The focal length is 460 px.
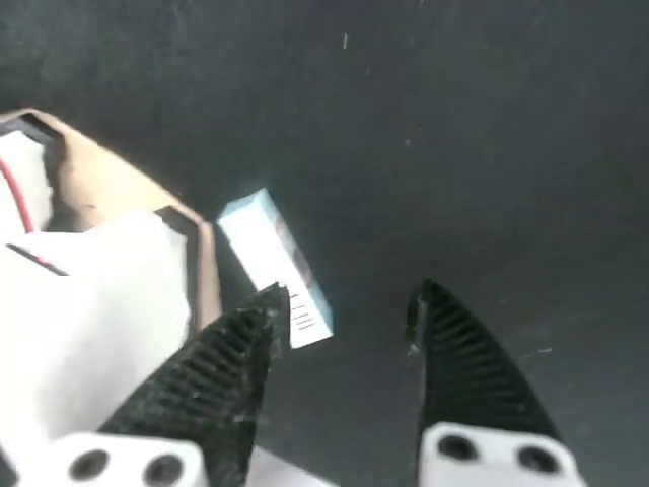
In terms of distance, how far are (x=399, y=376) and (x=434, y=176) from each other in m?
0.094

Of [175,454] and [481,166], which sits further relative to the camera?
[481,166]

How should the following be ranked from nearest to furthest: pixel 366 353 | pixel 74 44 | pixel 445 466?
1. pixel 445 466
2. pixel 74 44
3. pixel 366 353

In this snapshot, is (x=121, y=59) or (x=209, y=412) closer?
(x=209, y=412)

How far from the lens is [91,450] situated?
0.245 ft

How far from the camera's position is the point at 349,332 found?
193 mm

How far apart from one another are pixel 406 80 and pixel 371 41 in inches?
0.65

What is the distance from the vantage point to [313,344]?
196 millimetres

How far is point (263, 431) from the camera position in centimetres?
21.8

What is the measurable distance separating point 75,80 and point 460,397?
0.473 feet

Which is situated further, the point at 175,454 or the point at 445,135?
the point at 445,135

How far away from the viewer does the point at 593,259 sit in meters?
0.178

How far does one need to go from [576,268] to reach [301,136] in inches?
4.65

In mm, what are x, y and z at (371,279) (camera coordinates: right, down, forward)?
(21, 17, 181)

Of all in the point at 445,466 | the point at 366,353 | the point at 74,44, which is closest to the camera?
the point at 445,466

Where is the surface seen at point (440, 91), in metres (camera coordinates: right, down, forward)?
(0.039, -0.047, 0.149)

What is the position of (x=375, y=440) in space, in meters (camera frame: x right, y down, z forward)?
(0.027, 0.098, 0.222)

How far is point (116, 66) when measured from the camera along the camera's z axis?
0.145m

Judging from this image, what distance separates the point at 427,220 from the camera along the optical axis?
0.170 meters

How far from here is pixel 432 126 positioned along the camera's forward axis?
154 mm

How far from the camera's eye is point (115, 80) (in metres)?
0.147

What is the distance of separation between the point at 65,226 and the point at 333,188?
0.325ft

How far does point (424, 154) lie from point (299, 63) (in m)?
0.052
